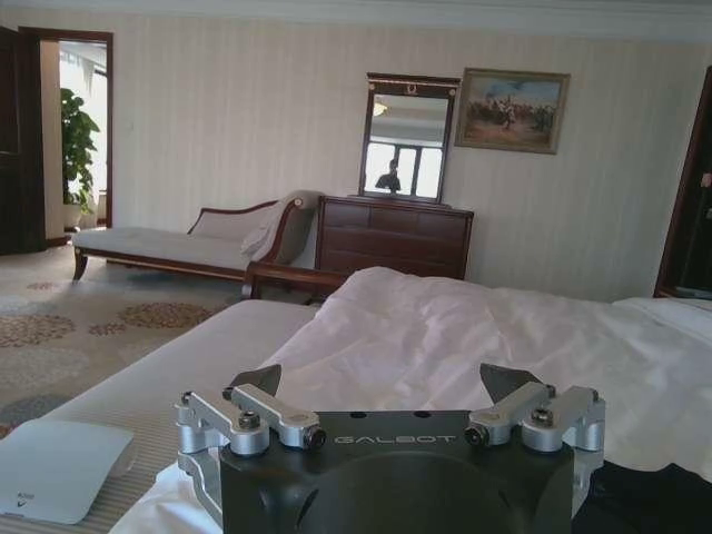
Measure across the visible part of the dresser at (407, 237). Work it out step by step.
Real span ≈ 111.8 cm
Opposite edges: (317, 233), (468, 241)
Apparent span = √((468 − 317)² + (241 − 233)²) = 151 px
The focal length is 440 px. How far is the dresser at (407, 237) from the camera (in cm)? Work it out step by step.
Depth = focal length × real span / apparent span = 440 × 111.8 / 151 = 325.8 cm
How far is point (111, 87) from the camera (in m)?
3.835
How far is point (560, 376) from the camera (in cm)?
88.0
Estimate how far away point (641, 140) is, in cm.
331.8
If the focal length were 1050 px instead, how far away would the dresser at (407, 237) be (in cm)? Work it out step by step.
Depth = focal length × real span / apparent span = 1050 × 111.8 / 151 = 777.4 cm
